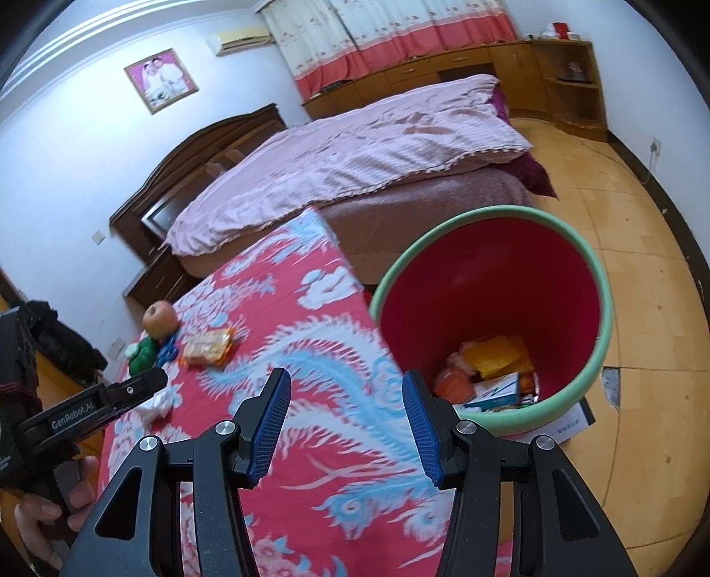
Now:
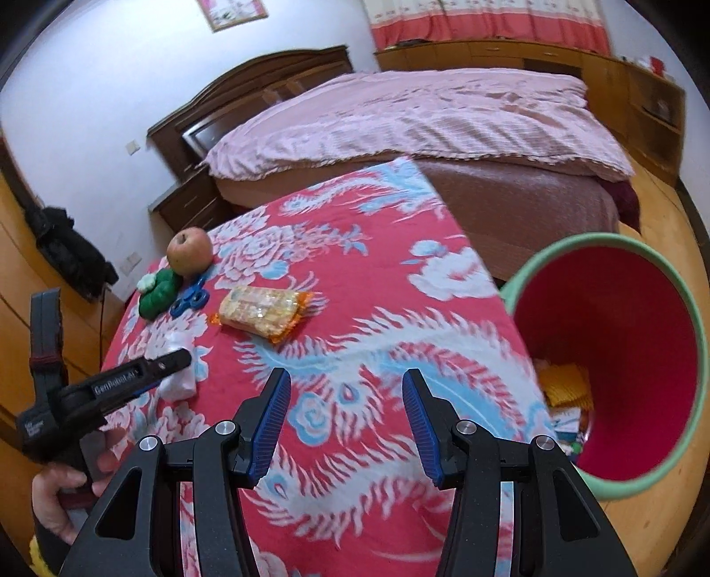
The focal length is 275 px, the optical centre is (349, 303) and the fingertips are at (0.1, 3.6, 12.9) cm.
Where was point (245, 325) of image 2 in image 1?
[200, 358]
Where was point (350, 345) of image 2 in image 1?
[262, 353]
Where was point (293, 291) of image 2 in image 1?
[227, 329]
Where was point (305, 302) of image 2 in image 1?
[235, 334]
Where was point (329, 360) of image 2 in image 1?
[250, 367]
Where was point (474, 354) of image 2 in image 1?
[335, 337]
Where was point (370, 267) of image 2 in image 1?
[275, 301]
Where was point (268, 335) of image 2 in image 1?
[213, 360]
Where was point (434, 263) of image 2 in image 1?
[315, 285]
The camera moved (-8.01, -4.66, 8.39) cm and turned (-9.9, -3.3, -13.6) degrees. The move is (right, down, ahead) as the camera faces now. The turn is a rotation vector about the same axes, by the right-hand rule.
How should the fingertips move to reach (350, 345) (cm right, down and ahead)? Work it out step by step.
Match in image 1: (262, 353)
Lens distortion: too large to triangulate
Estimated depth ≈ 19.9 cm
Right of the camera = (x - centre x) × depth / focal length = (350 - 349) × 19.9 / 275 = 0.1 cm
Down from the camera = (y - centre y) × depth / focal length = (345 - 303) × 19.9 / 275 = 3.0 cm
Offset = (right, down, depth) - fingertips = (0.1, 3.0, 19.9) - (0.1, 3.6, 12.9) = (0.0, -0.6, 7.0) cm
If I closed now, would that point be between the fingertips? no
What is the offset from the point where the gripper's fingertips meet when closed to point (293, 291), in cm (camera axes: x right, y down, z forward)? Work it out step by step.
Match in image 1: (227, 329)
Lens distortion: too large to triangulate
Estimated depth ≈ 23.2 cm
Right of the camera = (x - centre x) × depth / focal length = (293 - 349) × 23.2 / 275 = -4.7 cm
Down from the camera = (y - centre y) × depth / focal length = (291 - 303) × 23.2 / 275 = -1.0 cm
Offset = (right, down, depth) - fingertips = (-4.7, -1.0, 23.2) - (0.1, 3.6, 12.9) = (-4.8, -4.6, 10.3) cm
If I closed now, would that point be between the fingertips? no
